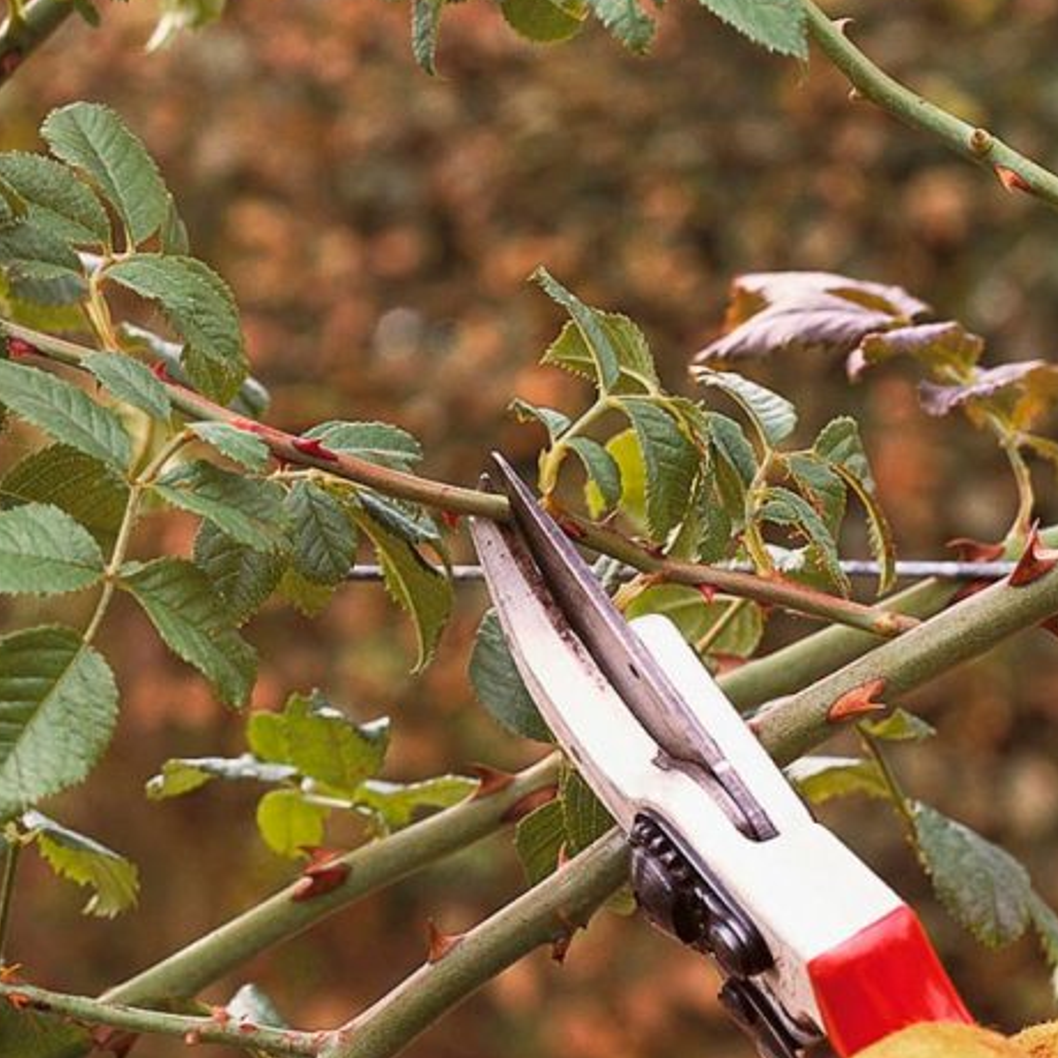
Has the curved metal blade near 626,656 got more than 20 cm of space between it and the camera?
Yes.
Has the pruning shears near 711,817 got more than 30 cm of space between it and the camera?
Yes.
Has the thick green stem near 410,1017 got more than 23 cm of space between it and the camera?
Yes.
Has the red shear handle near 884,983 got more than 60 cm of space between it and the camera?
No.
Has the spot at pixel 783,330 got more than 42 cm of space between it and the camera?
Yes.
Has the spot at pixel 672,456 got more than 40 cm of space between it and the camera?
Yes.
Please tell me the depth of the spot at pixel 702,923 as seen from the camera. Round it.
Its depth is about 50 cm.
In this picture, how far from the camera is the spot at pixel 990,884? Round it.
Estimated at 65 cm.
